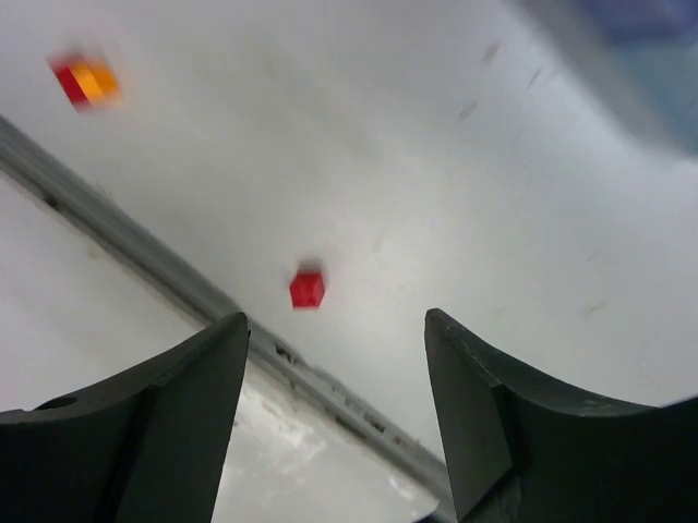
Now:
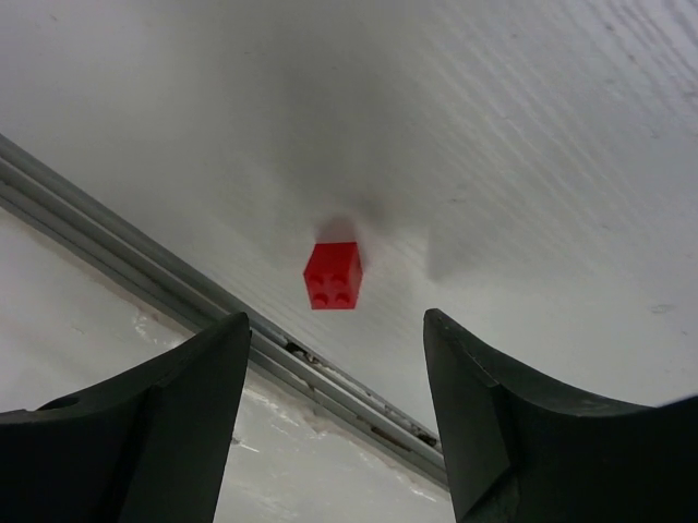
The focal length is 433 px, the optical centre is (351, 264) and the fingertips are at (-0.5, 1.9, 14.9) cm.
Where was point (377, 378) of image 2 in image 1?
[340, 373]
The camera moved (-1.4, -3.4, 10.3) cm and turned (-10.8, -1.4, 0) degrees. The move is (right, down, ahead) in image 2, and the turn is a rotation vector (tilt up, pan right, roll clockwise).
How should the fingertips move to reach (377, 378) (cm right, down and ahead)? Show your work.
Match in image 1: (340, 373)
Lens distortion: small
With the camera's turn undone = (340, 373) rotated by (10.8, 1.4, 0) degrees = (351, 289)
Parallax in y = 289 - 378 = -89 px
Pixels from centre = 289 - 264 = 25 px
Depth = (focal length * move down - pixels from centre * move ahead) / parallax = (433 * (-3.4) - 25 * 10.3) / (-89) = (-1472.2 - 257.5) / (-89) = -1729.7 / (-89) = 19.4 cm
Right of the camera = (x - centre x) * depth / focal length = (377 - 351) * 19.4 / 433 = 1.2 cm
Down from the camera = (y - centre y) * depth / focal length = (378 - 264) * 19.4 / 433 = 5.1 cm
Offset = (right, down, depth) - fingertips = (1.2, 5.1, 19.4) - (-0.5, 1.9, 14.9) = (1.7, 3.2, 4.5) cm
Between the fingers? no
